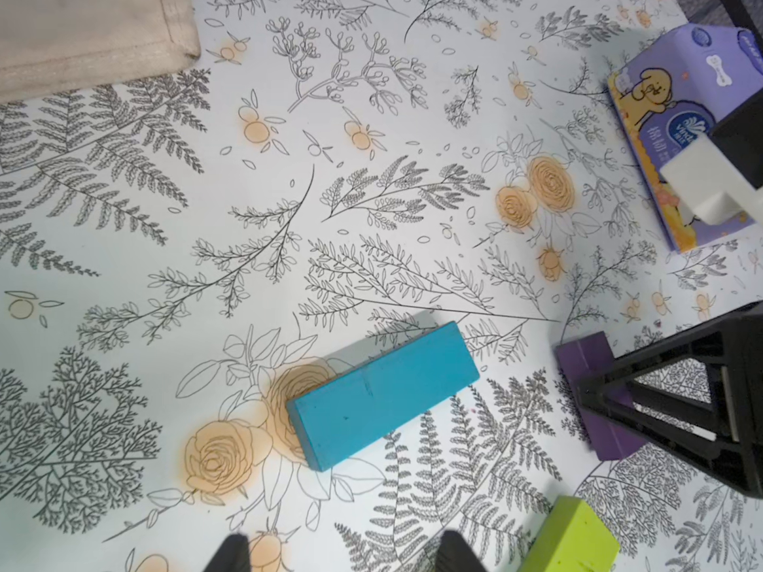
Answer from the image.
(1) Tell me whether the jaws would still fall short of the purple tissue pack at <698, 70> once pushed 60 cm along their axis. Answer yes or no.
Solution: No
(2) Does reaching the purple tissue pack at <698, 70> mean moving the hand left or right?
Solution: Right
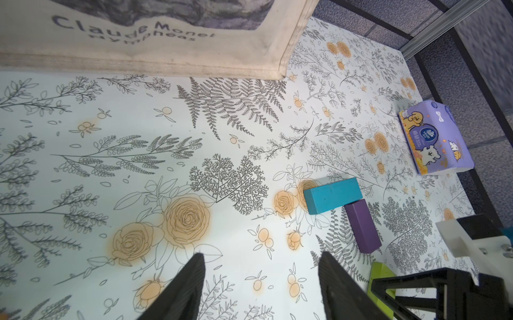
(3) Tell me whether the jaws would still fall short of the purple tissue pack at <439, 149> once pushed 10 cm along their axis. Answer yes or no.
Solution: Yes
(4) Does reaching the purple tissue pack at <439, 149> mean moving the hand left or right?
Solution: Right
